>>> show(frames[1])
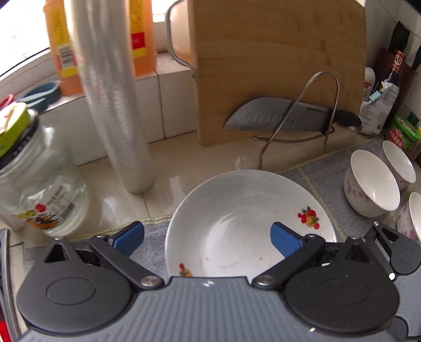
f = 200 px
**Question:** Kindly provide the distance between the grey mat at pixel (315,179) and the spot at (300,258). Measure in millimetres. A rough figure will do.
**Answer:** 236

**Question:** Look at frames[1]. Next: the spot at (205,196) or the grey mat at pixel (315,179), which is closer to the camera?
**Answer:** spot at (205,196)

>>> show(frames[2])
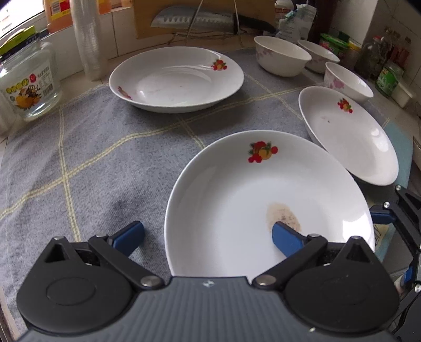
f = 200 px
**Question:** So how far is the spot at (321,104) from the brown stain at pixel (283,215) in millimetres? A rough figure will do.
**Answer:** 204

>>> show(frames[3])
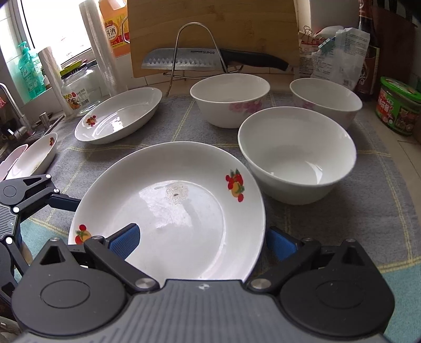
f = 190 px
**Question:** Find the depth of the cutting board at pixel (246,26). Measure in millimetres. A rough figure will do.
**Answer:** 281

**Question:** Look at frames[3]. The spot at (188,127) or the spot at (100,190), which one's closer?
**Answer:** spot at (100,190)

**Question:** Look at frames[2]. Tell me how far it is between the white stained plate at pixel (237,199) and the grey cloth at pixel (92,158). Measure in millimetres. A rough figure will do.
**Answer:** 153

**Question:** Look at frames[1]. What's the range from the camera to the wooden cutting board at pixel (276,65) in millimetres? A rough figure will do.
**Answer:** 190

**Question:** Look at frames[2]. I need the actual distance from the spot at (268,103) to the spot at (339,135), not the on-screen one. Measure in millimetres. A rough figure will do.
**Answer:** 113

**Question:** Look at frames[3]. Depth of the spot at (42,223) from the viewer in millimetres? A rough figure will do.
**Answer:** 211

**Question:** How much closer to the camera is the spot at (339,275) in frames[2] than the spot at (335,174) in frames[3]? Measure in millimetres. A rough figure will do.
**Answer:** 98

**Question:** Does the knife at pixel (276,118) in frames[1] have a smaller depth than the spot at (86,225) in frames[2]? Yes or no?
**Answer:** no

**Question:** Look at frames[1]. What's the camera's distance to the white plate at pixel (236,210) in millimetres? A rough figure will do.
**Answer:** 221

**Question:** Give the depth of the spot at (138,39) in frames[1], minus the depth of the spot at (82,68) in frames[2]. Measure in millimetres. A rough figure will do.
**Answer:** -125

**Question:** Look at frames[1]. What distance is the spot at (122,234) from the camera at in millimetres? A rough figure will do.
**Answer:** 107

